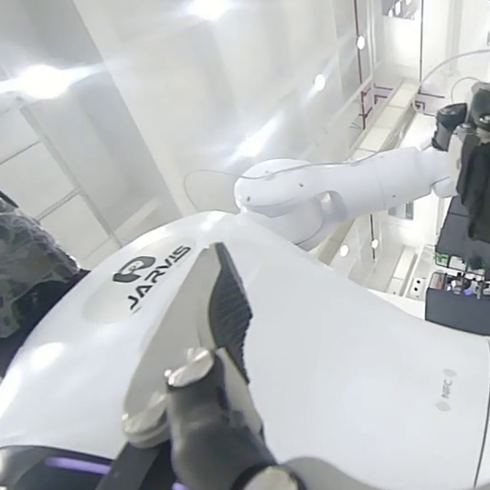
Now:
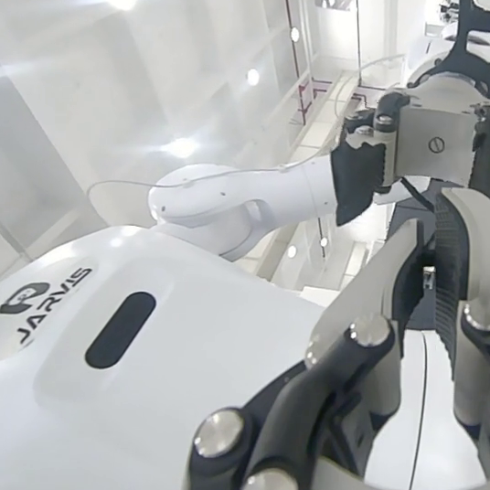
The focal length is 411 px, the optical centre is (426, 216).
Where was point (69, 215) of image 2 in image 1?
[152, 202]
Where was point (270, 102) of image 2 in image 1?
[333, 107]
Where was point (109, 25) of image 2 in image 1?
[197, 32]
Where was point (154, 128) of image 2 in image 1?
[229, 128]
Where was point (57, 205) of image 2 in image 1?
[142, 193]
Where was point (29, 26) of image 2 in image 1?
[132, 33]
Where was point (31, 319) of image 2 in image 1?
[139, 288]
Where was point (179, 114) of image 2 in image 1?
[251, 115]
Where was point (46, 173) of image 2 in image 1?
[136, 164]
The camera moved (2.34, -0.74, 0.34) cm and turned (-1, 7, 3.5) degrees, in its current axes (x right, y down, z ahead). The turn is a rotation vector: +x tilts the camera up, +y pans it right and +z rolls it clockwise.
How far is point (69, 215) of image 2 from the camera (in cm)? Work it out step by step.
Same point in image 1: (152, 202)
Lens distortion: small
Corrected for the turn = (152, 202) rotated by (1, -7, -3.5) degrees = (72, 213)
Shift in x = 72 - 69 = 3 px, too small to triangulate
Depth by eye ≈ 361.3 cm
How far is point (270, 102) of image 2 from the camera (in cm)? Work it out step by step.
Same point in image 1: (333, 107)
Lens distortion: small
Corrected for the turn = (333, 107) rotated by (1, -7, -3.5) degrees = (271, 103)
Shift in x = 271 - 270 = 1 px, too small to triangulate
Depth by eye ≈ 581.5 cm
